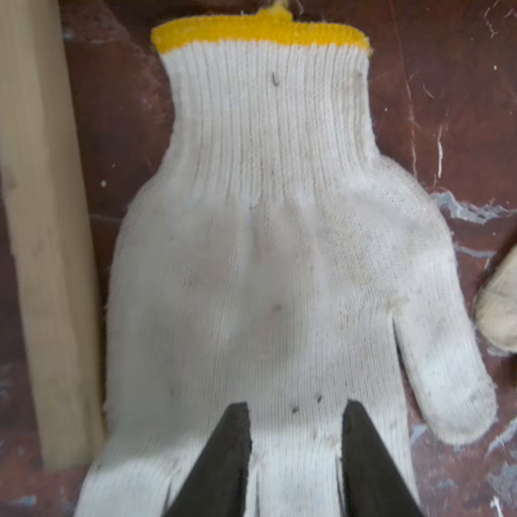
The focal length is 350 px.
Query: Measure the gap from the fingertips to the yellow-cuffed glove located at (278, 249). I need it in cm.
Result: about 5.0 centimetres
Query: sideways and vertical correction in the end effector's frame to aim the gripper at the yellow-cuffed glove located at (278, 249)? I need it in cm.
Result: left by 0.5 centimetres; up by 2.7 centimetres
